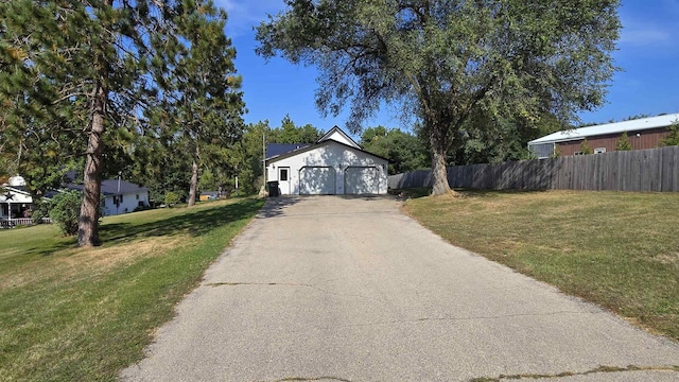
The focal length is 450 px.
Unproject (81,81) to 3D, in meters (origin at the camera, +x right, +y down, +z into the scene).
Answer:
(-6.64, -2.82, 11.55)

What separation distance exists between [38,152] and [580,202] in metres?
16.6

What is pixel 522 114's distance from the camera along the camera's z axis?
15.5m

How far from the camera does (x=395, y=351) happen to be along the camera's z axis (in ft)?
14.0

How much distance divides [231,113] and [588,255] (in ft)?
37.0

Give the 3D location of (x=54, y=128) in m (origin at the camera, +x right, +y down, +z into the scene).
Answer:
(-7.47, -1.63, 11.78)

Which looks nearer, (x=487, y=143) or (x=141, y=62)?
(x=141, y=62)

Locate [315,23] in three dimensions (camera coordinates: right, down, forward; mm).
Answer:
(-996, -6971, 18750)

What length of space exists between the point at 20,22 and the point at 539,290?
445 inches

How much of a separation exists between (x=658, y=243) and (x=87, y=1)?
13723 mm

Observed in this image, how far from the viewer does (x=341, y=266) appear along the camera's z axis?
26.8 ft

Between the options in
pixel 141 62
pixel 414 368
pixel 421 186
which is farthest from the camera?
pixel 421 186

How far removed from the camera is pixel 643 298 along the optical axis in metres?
5.69

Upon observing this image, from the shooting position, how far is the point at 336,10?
738 inches

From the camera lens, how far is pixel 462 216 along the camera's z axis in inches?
591

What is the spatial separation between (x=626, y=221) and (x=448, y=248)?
15.5 ft

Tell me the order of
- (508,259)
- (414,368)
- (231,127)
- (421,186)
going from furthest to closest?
(421,186) → (231,127) → (508,259) → (414,368)

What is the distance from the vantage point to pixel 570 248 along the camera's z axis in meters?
8.83

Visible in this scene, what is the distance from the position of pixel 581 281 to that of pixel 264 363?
16.3ft

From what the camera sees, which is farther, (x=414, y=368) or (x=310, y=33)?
(x=310, y=33)

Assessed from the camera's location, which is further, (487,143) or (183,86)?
(487,143)

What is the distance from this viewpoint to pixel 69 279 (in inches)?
365

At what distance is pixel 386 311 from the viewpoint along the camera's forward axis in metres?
5.49
